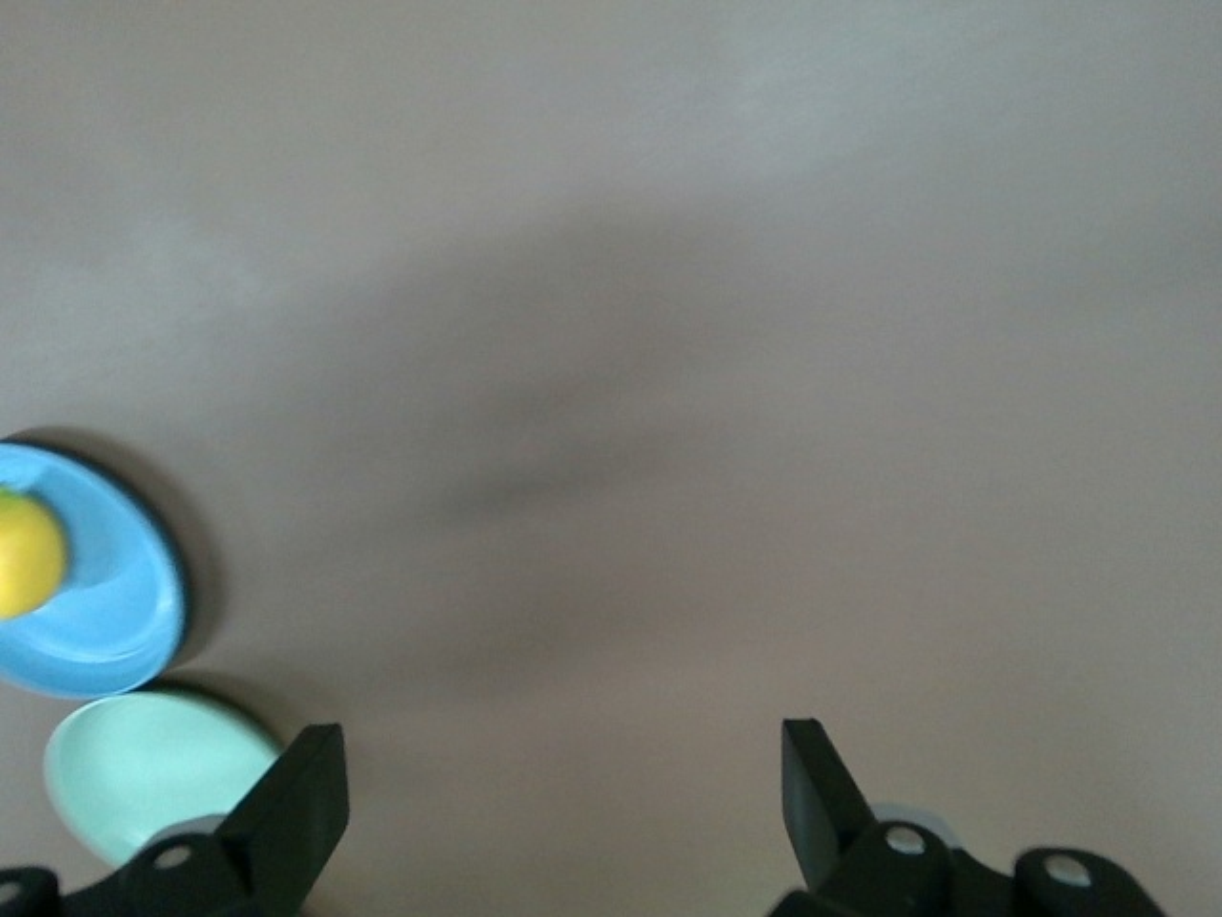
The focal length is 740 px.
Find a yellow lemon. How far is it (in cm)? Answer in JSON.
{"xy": [31, 535], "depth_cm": 47.9}
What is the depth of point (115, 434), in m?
0.488
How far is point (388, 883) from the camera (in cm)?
61.6
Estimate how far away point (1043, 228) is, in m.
0.384
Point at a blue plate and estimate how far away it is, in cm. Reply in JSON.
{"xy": [107, 631], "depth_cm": 53.7}
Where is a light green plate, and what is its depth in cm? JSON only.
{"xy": [142, 763], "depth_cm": 58.6}
